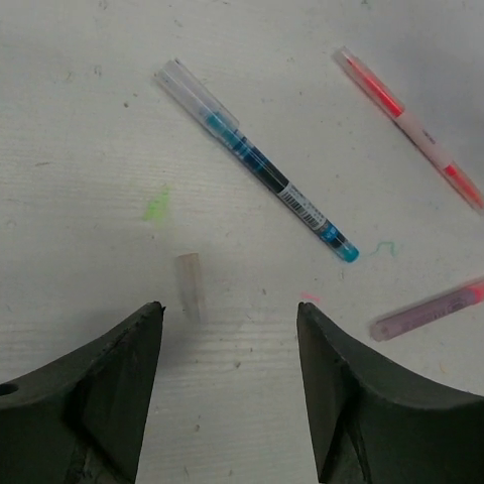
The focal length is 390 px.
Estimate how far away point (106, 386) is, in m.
0.089
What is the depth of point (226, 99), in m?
0.201
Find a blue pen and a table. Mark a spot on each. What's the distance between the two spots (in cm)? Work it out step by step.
Blue pen: at (257, 171), depth: about 20.1 cm
Table: at (46, 202), depth: about 16.9 cm
Offset in the image plane: about 9.3 cm
Depth offset = 20.1 - 16.9 = 3.2 cm
Total distance = sqrt(offset in the image plane^2 + depth offset^2) = sqrt(9.3^2 + 3.2^2) = 9.8 cm
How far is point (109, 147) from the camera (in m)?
0.179
